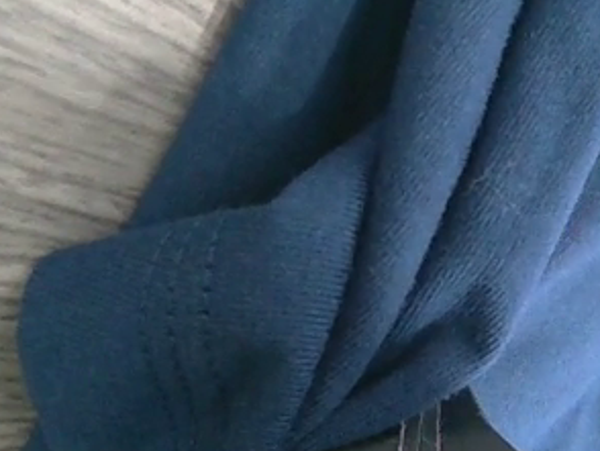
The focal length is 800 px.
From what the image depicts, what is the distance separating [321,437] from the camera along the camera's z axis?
9.7 centimetres

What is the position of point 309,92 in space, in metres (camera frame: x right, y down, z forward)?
(0.002, -0.019, 0.115)

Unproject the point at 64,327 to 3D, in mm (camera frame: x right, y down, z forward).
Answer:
(-27, 12, 99)

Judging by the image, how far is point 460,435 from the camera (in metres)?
0.096

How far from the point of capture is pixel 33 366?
0.324 feet

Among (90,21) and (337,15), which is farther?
(337,15)

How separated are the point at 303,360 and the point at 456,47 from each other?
0.152 ft

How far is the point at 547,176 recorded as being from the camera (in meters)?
0.113

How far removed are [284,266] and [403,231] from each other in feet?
0.054

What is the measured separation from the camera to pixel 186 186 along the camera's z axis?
10.9 centimetres

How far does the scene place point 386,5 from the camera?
118 mm

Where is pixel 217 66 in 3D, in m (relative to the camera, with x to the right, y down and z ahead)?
(-0.010, -0.020, 0.106)

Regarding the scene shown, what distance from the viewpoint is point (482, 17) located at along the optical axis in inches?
4.25

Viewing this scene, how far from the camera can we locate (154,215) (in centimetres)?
10.7

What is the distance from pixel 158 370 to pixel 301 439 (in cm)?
1.9

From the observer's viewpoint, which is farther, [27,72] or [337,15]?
[337,15]

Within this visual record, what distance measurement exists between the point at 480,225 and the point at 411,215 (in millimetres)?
13

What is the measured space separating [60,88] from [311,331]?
3.8cm

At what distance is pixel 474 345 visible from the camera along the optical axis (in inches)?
4.23

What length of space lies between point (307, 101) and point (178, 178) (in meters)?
0.022
